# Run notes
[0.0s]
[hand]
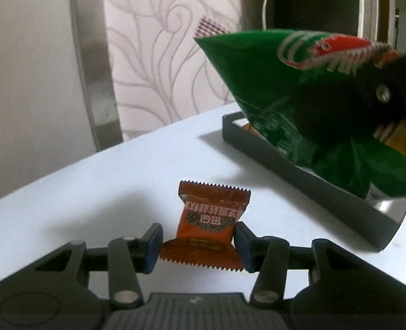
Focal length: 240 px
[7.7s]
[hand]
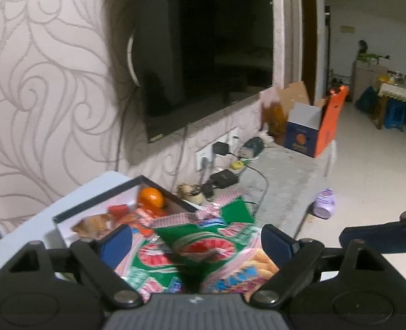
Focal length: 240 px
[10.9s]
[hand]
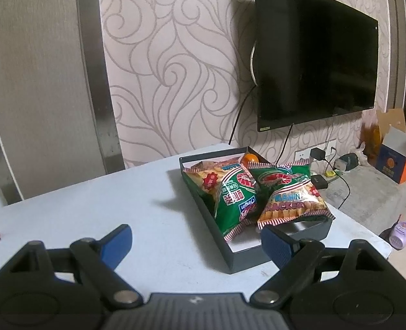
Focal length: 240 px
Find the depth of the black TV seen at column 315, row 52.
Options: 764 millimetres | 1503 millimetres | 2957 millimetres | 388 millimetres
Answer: 764 millimetres
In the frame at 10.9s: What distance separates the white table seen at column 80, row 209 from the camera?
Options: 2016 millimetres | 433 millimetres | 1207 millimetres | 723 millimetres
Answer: 433 millimetres
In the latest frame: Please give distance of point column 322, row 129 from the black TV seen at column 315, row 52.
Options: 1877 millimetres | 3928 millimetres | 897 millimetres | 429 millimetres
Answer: 429 millimetres
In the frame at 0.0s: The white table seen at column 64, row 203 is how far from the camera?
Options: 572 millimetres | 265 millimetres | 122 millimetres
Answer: 265 millimetres
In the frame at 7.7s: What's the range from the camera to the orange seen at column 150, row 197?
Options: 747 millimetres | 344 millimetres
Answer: 344 millimetres
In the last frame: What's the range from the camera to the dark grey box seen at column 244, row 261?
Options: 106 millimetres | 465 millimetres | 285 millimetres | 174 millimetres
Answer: 285 millimetres
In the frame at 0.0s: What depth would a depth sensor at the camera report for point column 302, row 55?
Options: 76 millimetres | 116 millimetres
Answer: 76 millimetres
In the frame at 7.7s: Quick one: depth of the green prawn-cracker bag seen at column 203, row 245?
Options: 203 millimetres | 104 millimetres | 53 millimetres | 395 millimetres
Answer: 203 millimetres
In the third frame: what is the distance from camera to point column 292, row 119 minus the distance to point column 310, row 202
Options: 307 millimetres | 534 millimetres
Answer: 534 millimetres
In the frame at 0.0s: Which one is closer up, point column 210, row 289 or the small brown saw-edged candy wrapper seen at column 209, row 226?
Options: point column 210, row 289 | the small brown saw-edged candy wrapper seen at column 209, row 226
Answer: the small brown saw-edged candy wrapper seen at column 209, row 226
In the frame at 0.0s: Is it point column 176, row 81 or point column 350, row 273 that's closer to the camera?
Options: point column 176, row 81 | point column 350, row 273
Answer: point column 350, row 273
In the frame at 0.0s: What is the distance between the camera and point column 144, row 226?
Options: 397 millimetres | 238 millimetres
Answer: 238 millimetres
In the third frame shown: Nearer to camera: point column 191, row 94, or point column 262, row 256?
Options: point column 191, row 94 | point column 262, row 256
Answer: point column 262, row 256
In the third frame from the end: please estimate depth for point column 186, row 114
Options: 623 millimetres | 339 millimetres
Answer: 623 millimetres
